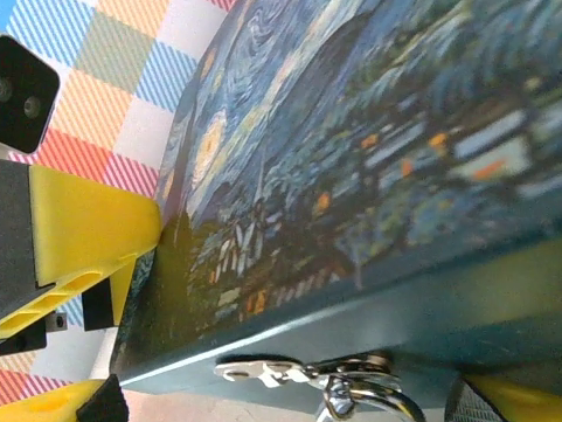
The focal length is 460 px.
Which has more distance from the camera: point <172, 286> or point <111, 21>?
Point <111, 21>
Which of point <27, 95> and point <39, 269> is the camera farther from?
Point <27, 95>
distance from point <62, 260> to point <39, 269>?
Approximately 0.006 m
